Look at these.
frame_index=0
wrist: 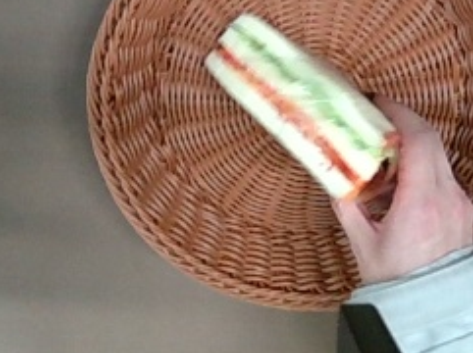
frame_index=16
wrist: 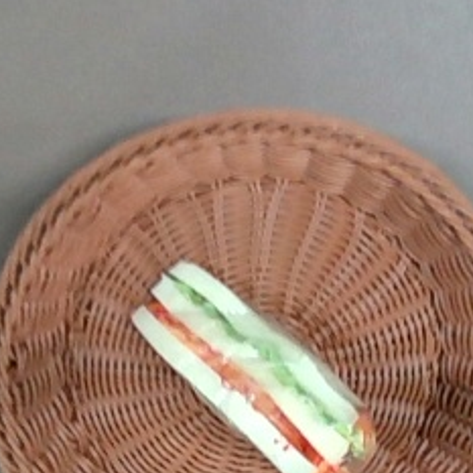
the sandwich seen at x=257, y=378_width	5.1 centimeters
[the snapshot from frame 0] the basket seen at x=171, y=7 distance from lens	52.4 centimeters
